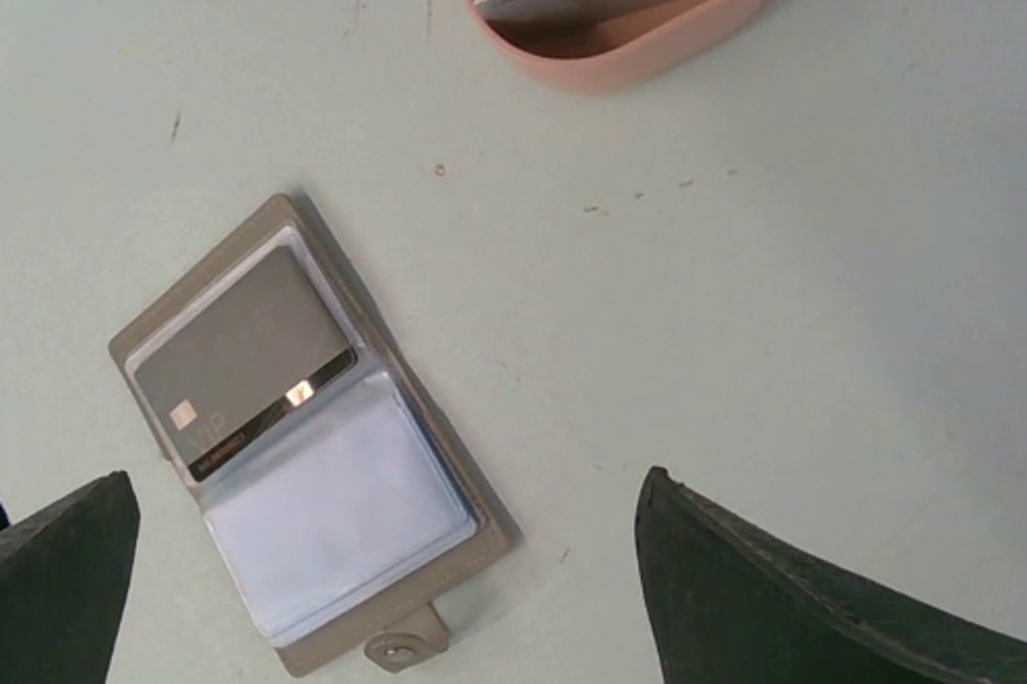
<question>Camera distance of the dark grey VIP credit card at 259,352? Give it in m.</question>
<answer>That's 0.338 m.</answer>
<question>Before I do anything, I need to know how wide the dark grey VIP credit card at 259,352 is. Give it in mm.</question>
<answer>Approximately 52 mm.</answer>
